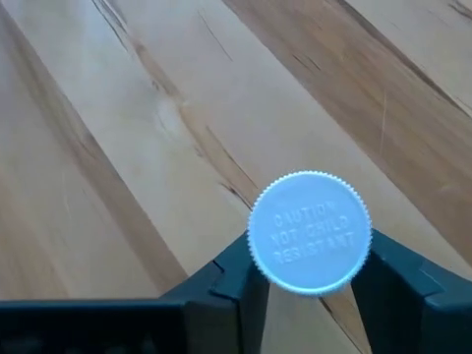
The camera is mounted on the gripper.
### The round cap @ (310,235) — how wide is it in reality (cm)? Number only.
2.6

### Distance of the round cap @ (310,235) from the lens (cm)? Number only.
6.8

